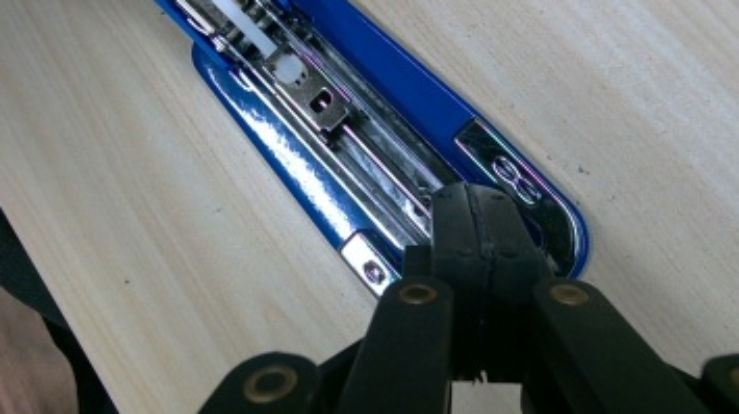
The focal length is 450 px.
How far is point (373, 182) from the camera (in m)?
0.130
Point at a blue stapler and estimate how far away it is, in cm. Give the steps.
Location: (363, 130)
Edge pixels: (277, 173), (402, 48)
Size in pixels = √((402 − 277)² + (173 − 48)²) = 177 px
Physical size ≈ 5.4 cm
Distance from the camera = focal length × physical size ÷ size in pixels = 450 × 5.4 ÷ 177 = 13.7 cm
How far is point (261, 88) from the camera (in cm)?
13.8
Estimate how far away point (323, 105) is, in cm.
13.3
